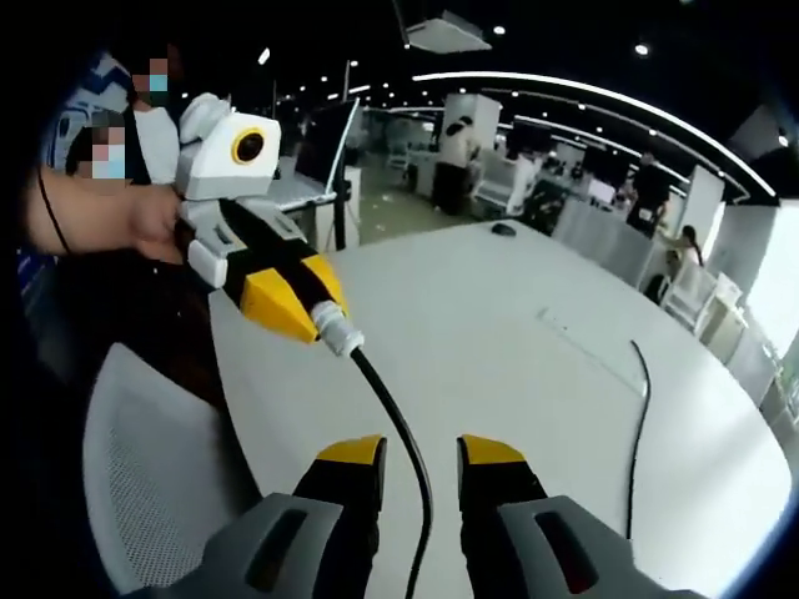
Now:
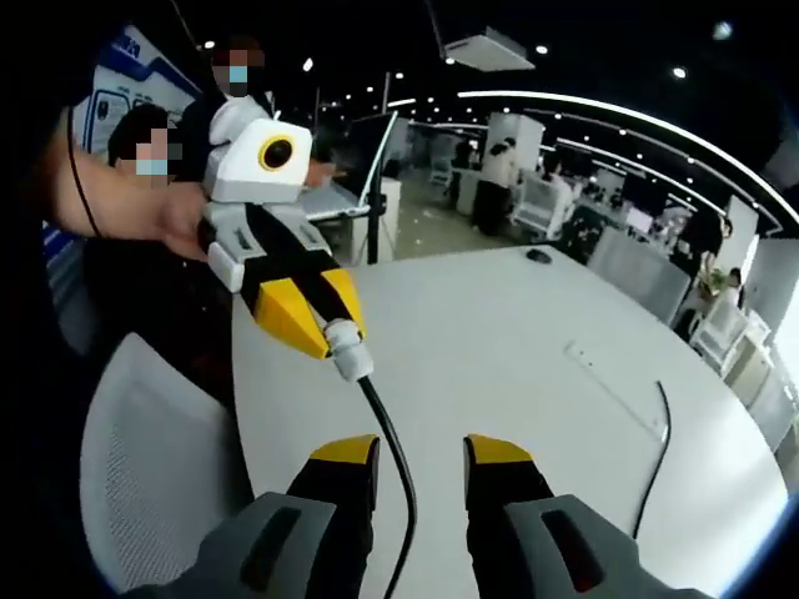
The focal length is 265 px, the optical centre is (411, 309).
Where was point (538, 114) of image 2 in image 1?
[495, 93]
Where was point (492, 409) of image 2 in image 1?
[478, 376]
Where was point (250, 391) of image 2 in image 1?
[240, 387]
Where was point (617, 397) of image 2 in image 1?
[594, 356]
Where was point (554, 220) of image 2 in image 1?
[514, 195]
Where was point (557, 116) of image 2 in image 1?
[514, 94]
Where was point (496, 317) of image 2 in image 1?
[469, 290]
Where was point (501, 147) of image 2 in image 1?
[456, 127]
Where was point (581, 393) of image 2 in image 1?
[559, 355]
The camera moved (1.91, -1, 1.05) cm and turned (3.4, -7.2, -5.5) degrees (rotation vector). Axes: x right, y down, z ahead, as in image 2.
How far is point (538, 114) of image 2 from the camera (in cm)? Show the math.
Match in image 1: (495, 93)
Lens distortion: too large to triangulate
Depth by eye ≈ 383.1 cm
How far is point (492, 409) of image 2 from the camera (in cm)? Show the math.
Match in image 1: (478, 376)
Lens distortion: too large to triangulate
Depth by eye ≈ 34.8 cm
